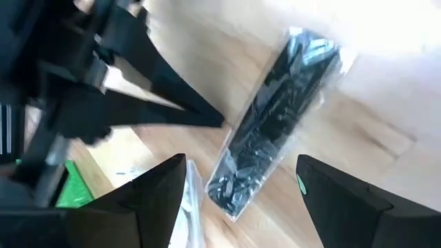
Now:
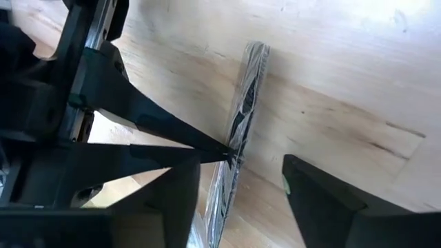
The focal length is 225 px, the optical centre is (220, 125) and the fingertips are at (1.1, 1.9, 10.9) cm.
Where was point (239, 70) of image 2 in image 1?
[268, 55]
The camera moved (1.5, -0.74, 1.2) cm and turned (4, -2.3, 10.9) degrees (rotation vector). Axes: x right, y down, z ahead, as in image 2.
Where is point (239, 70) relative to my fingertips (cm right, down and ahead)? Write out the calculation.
In image 1: (268, 55)
Lens distortion: small
With the camera's turn undone = (268, 55) rotated by (-4, 2.3, -10.9) degrees = (264, 63)
Shift in x = 264 - 239 = 25 px
Pixels from centre = 264 - 220 = 44 px
Depth = (focal length × move right - pixels from centre × move ahead) / shift = (225 × 1.5 - 44 × 1.2) / 25 = (337.5 - 52.8) / 25 = 284.7 / 25 = 11.4 cm
Right of the camera = (x - centre x) × depth / focal length = (239 - 220) × 11.4 / 225 = 1.0 cm
Down from the camera = (y - centre y) × depth / focal length = (70 - 125) × 11.4 / 225 = -2.8 cm
From the fingertips = (right, down, depth) - fingertips = (1.0, -2.8, 11.4) - (1.1, 1.9, 10.9) = (-0.1, -4.7, 0.5) cm
Would the fingertips close on that exact spot? no
